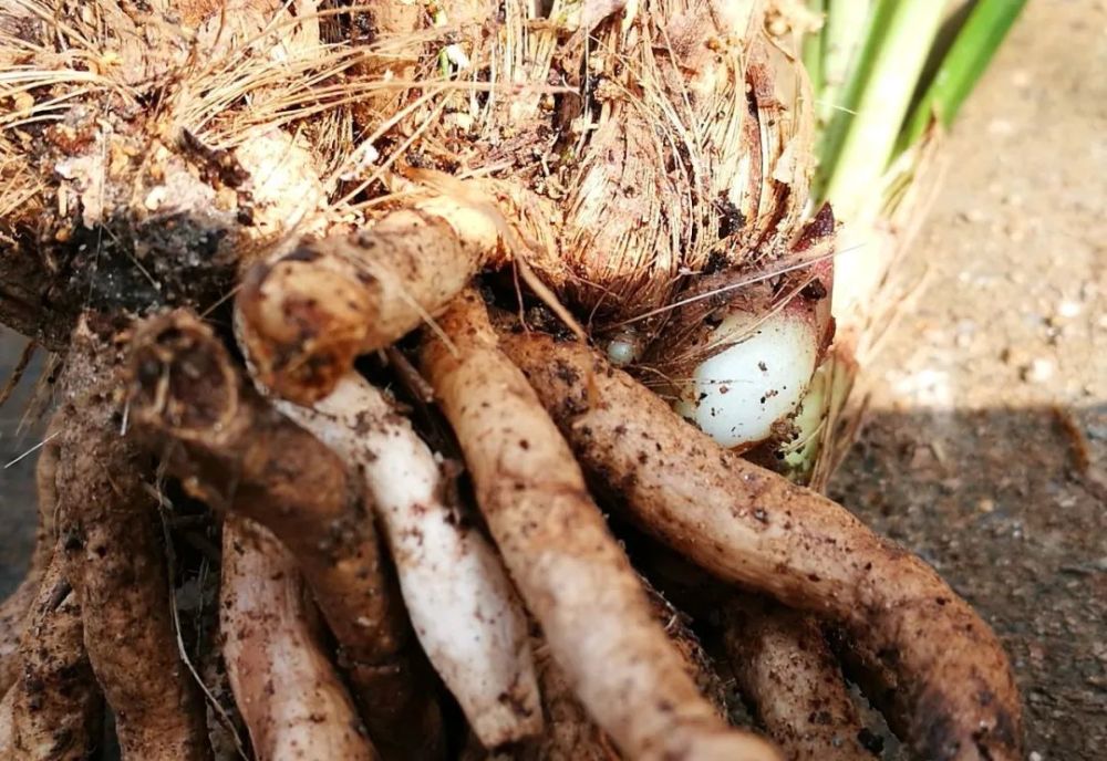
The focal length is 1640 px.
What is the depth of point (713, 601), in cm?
30.8
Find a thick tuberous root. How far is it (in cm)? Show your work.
Pixel: (437, 562)
Opposite edges: (341, 379), (527, 735)
Size in pixels = sqrt((527 - 341)^2 + (735 - 379)^2) = 402 px
True size ≈ 6.4 cm
Distance from the camera = focal length * true size / size in pixels = 1640 * 6.4 / 402 = 26.1 cm
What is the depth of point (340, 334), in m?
0.240
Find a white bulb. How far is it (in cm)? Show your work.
Pixel: (752, 378)
Opposite edges: (702, 429), (809, 319)
Size in pixels = sqrt((809 - 702)^2 + (429 - 319)^2) = 153 px
True size ≈ 2.9 cm
Distance from the camera = focal length * true size / size in pixels = 1640 * 2.9 / 153 = 31.1 cm
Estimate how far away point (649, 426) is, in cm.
28.8
